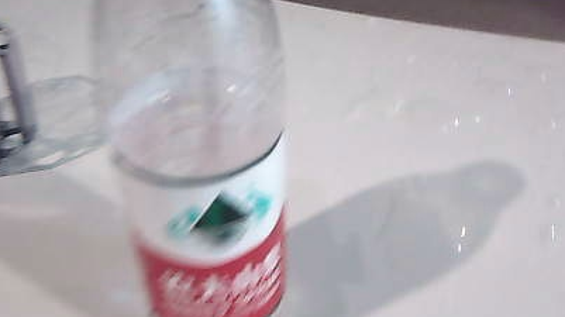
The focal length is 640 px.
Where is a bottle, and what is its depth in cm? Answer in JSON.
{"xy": [189, 69], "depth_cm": 18.9}
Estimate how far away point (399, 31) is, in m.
0.492
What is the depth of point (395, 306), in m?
0.313
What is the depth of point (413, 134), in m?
0.405
